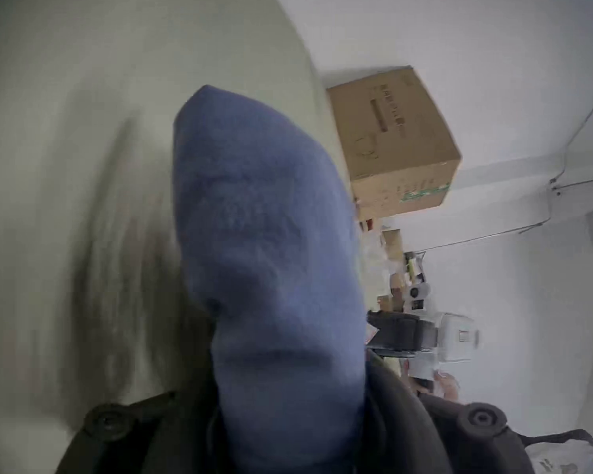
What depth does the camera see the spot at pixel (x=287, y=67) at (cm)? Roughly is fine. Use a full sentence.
The z-distance from the camera to the spot at pixel (x=287, y=67) is 44 centimeters.
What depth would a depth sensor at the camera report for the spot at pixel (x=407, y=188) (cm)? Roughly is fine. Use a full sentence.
In camera coordinates, the spot at pixel (x=407, y=188) has a depth of 96 centimeters.
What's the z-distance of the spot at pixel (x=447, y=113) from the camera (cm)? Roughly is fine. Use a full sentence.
In this image, the depth of the spot at pixel (x=447, y=113) is roughly 116 centimeters.
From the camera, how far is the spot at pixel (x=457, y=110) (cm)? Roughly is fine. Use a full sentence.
Measured from the camera, the spot at pixel (x=457, y=110) is 111 centimeters away.
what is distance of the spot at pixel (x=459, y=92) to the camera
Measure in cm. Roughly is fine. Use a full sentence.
As far as I can tell, the spot at pixel (x=459, y=92) is 96 centimeters from the camera.
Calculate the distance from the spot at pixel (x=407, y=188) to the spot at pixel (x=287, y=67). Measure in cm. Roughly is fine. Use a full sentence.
The spot at pixel (x=407, y=188) and the spot at pixel (x=287, y=67) are 77 centimeters apart.
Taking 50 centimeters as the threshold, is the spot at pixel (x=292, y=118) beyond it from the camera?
No
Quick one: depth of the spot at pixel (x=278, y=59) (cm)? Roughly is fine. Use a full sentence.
The depth at the spot at pixel (x=278, y=59) is 38 centimeters.
